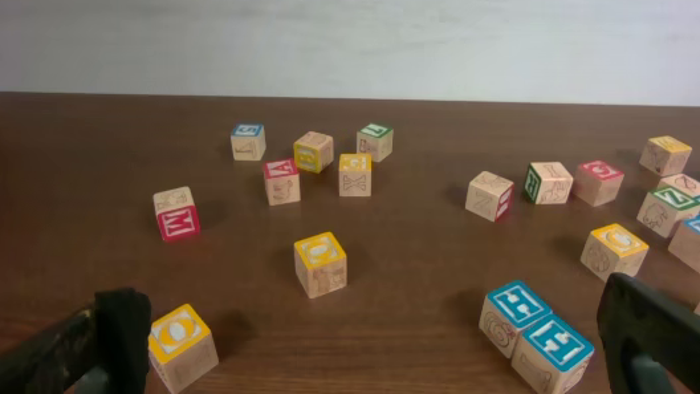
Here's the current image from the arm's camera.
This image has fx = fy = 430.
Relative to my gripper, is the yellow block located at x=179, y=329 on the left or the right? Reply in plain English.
Left!
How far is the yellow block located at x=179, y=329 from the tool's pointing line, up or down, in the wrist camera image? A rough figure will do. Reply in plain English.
Around 13 centimeters down, I think.
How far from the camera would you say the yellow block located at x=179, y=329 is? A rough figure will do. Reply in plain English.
Approximately 25 centimeters.
